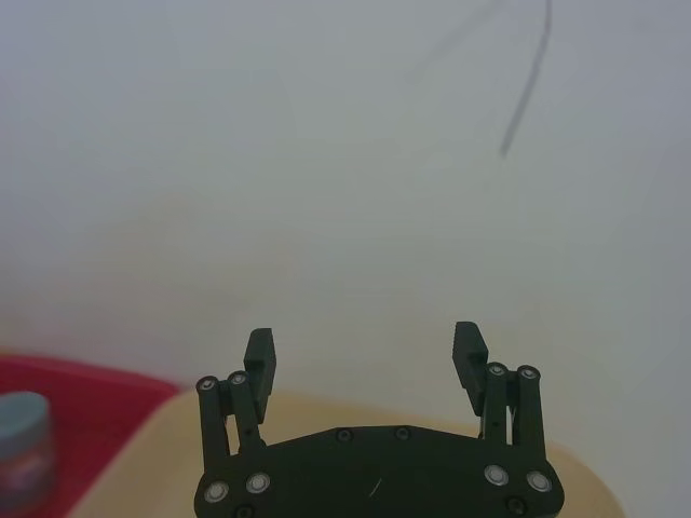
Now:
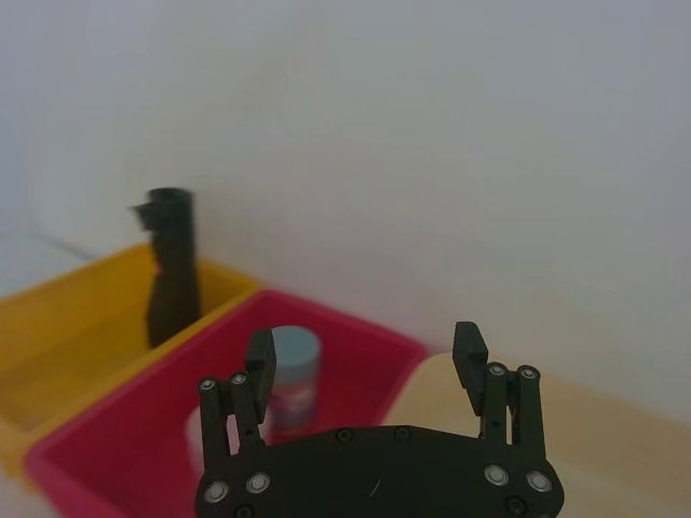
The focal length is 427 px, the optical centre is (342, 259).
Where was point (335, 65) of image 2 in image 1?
[41, 121]
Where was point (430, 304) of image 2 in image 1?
[177, 346]
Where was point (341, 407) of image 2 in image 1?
[93, 466]
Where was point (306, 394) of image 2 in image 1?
[34, 464]
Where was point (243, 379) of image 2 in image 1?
on the gripper
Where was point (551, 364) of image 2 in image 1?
[289, 384]
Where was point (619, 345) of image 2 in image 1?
[333, 359]
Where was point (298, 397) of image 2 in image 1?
[24, 470]
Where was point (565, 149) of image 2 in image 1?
[253, 198]
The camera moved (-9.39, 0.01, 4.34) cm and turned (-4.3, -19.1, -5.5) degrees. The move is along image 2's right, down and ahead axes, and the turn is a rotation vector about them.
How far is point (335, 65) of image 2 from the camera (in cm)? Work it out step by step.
Same point in image 1: (41, 121)
Lens distortion: small
Corrected for the turn = (41, 121) rotated by (4.3, 19.1, 5.5) degrees = (227, 89)
Parallax in x = 227 − 335 = -108 px
Pixels from centre = 227 − 342 = -115 px
Depth = (focal length × move right − pixels from centre × move ahead) ÷ parallax = (427 × (-9.39) − (-115) × 4.34) ÷ (-108) = (-4009.53 − (-499.1)) ÷ (-108) = -3510.43 ÷ (-108) = 32.5 cm
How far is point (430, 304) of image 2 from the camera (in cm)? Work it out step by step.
Same point in image 1: (177, 346)
Lens distortion: small
Corrected for the turn = (177, 346) rotated by (4.3, 19.1, 5.5) degrees = (322, 300)
Parallax in x = 322 − 430 = -108 px
Pixels from centre = 322 − 342 = -20 px
Depth = (focal length × move right − pixels from centre × move ahead) ÷ parallax = (427 × (-9.39) − (-20) × 4.34) ÷ (-108) = (-4009.53 − (-86.8)) ÷ (-108) = -3922.73 ÷ (-108) = 36.3 cm
